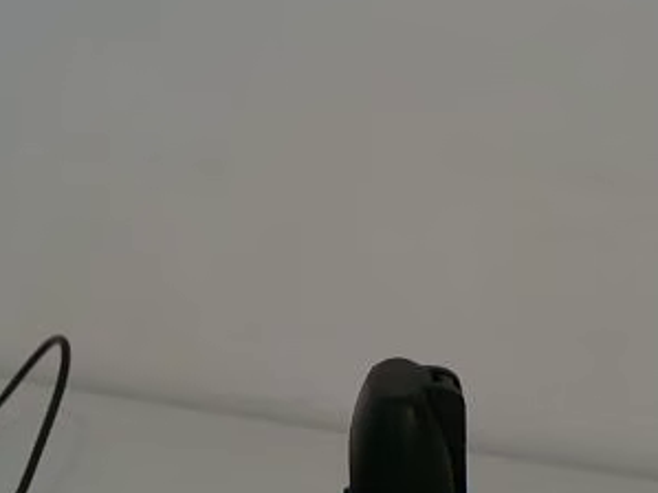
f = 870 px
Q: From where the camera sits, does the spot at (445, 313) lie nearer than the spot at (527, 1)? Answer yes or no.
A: no
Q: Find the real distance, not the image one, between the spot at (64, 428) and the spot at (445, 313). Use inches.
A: 10.1 inches
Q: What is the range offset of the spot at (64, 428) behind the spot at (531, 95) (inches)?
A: 3.1 inches
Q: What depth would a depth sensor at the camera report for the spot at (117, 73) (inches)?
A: 21.4 inches
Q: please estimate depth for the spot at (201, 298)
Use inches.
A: 22.8 inches
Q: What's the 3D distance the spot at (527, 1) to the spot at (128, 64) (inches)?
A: 9.3 inches
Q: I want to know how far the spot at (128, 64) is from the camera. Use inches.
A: 21.2 inches
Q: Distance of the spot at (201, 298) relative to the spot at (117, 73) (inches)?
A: 5.8 inches
